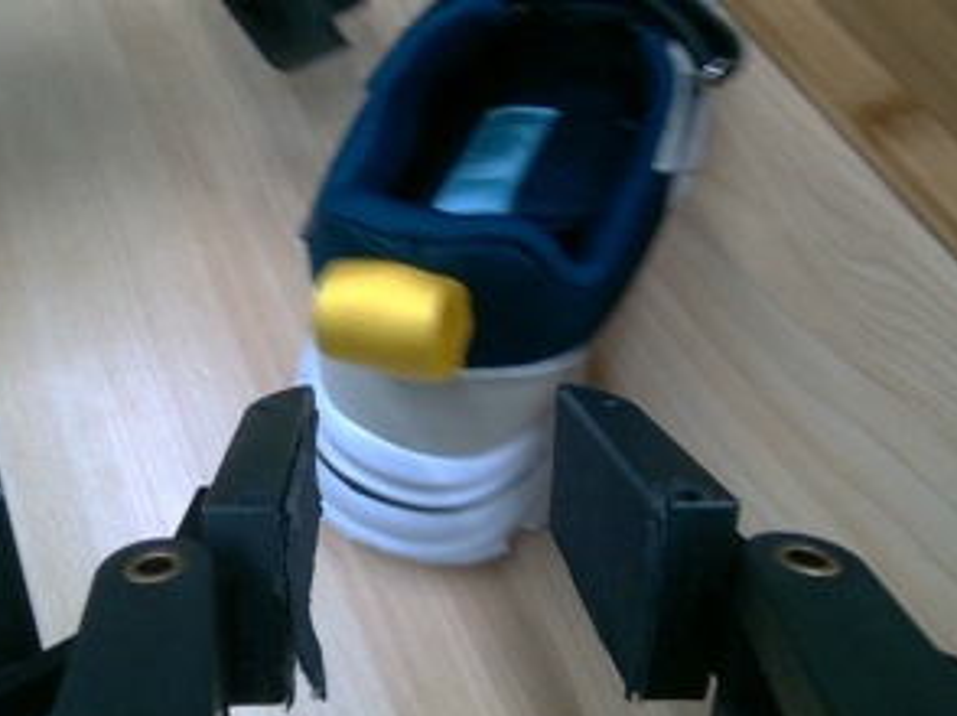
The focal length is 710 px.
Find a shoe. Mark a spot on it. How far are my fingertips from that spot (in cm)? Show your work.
Where the fingertips would meet: pixel (432, 431), depth ~ 11.2 cm
Shoe: pixel (519, 154), depth ~ 15.8 cm
Ahead = object depth - fingertip depth = 15.8 - 11.2 = 4.6 cm
Right of the fingertips ~ 2.3 cm
Down from the fingertips ~ -5.9 cm
Distance = sqrt(ahead**2 + right**2 + down**2) = sqrt(4.6**2 + 2.3**2 + (-5.9)**2) = 7.8 cm
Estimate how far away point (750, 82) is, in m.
0.259
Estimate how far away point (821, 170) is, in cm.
24.3
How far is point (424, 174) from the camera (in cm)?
16.6
